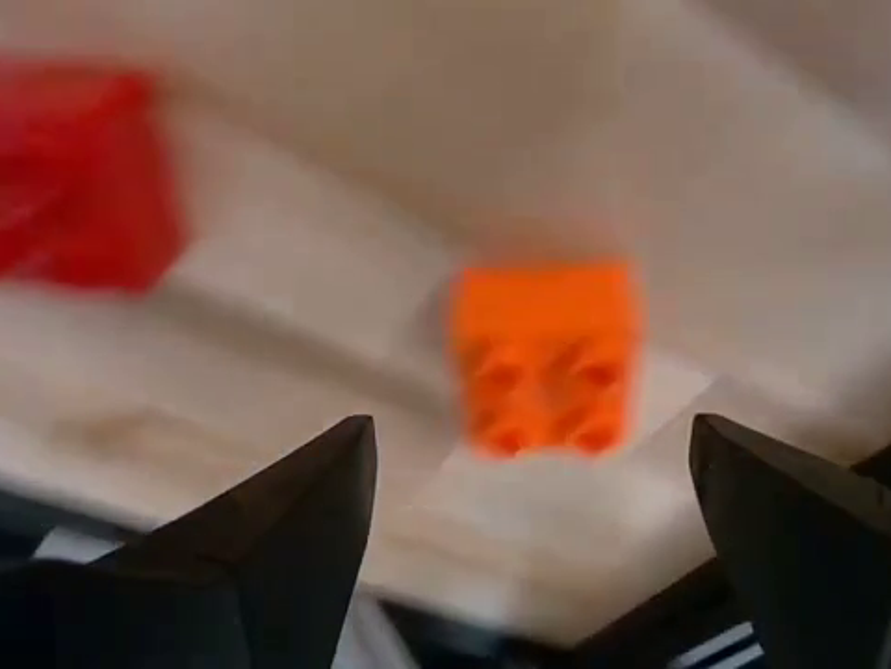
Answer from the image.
Query: If the image is given a quarter turn counterclockwise, would the small orange block seen at (544,354) end up below or above the red block seen at (36,171)?
Result: above
Query: To push the red block seen at (36,171) toward the gripper, which side of it should your hand go on, left or right, as seen from the camera?
Result: left
